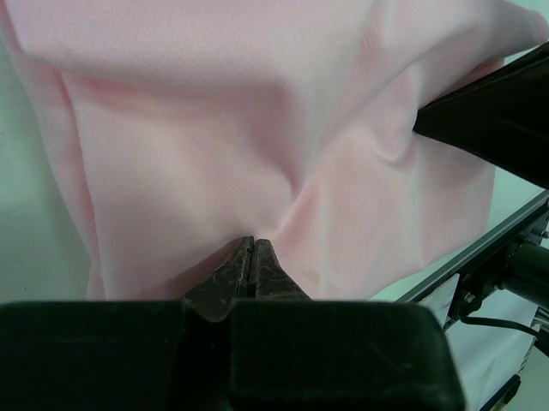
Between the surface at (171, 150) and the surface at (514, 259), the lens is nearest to the surface at (171, 150).
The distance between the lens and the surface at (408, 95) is 7.0 inches.
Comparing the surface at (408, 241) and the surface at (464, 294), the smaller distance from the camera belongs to the surface at (408, 241).
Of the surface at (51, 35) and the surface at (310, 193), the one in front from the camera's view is the surface at (51, 35).
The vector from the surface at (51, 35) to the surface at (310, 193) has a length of 4.8 inches.
